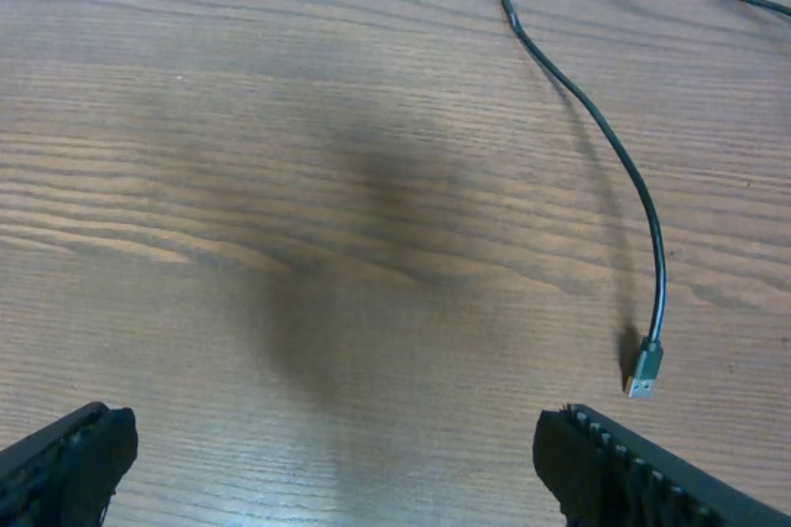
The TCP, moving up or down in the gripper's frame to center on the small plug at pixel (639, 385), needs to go 4.1 in down.
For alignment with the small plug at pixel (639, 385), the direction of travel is right.
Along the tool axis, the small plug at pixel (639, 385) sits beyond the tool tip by 5.3 in.
